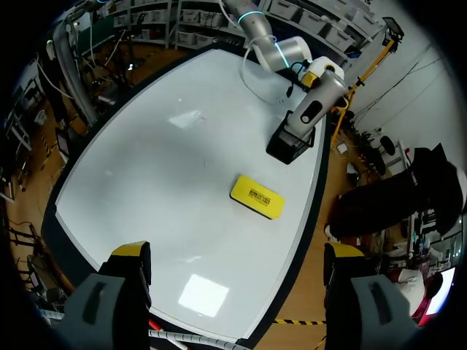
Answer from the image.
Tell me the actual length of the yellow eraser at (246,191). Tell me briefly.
Judging from the image, the yellow eraser at (246,191) is about 4.2 inches long.
